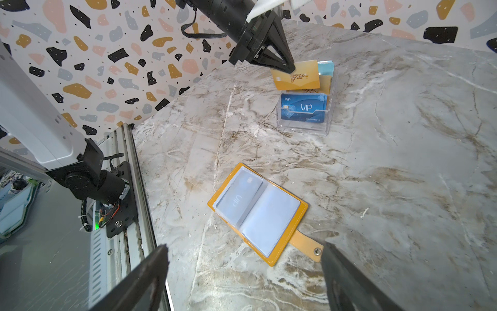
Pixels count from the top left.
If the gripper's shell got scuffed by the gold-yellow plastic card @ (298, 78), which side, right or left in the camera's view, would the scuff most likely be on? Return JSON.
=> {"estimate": "right"}
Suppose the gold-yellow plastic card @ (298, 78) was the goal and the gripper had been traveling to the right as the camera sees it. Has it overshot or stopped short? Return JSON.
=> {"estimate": "stopped short"}
